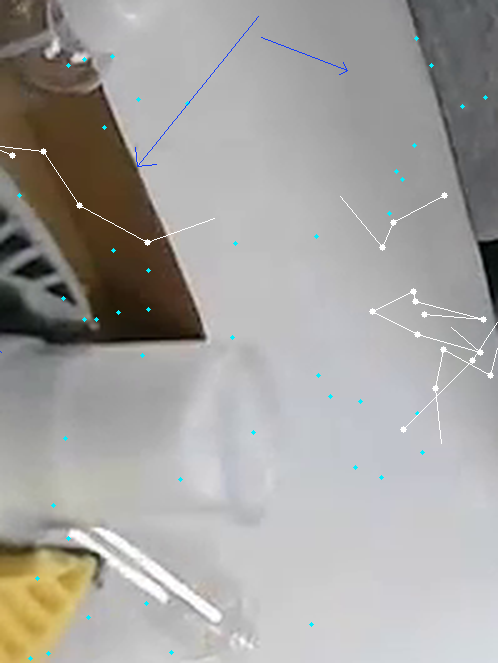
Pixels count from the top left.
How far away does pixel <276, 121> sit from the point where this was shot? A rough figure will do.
523 mm
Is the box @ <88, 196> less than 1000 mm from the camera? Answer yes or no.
yes
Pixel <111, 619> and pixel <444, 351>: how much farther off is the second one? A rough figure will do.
114 mm
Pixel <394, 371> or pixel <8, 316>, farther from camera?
pixel <394, 371>
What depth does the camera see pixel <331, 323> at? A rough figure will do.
536 mm
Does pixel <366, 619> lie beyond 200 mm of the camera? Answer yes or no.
yes
